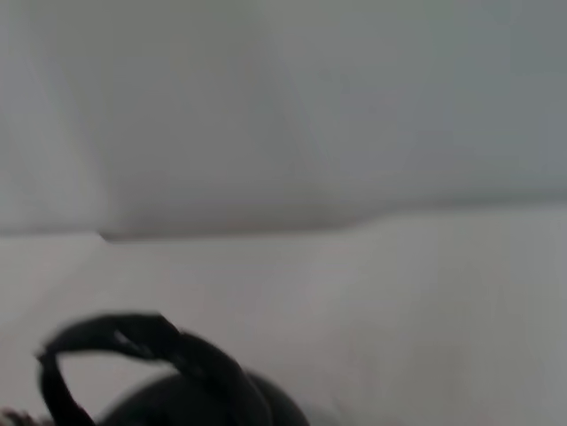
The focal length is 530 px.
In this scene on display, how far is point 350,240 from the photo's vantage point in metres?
0.525

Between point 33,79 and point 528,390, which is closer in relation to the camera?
point 528,390

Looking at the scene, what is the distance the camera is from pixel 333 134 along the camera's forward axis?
490 millimetres

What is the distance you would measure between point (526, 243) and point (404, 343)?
0.139 metres

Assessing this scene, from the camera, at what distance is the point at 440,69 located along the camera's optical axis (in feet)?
1.355

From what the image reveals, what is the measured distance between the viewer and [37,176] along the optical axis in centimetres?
70.4

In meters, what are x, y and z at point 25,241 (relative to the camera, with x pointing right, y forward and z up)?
(-0.384, 0.787, -0.040)

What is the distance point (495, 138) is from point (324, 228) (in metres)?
0.197

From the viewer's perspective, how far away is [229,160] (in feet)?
1.828

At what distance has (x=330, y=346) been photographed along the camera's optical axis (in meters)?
0.401

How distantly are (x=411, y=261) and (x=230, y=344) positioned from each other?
0.553 ft

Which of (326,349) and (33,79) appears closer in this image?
(326,349)

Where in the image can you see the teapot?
[205, 403]

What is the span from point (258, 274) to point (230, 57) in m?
0.204

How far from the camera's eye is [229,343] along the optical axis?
1.444 feet

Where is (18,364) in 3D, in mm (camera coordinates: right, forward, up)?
(-256, 511, -141)

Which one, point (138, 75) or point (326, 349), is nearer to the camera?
point (326, 349)

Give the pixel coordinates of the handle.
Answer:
(145, 343)

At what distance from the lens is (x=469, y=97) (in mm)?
420
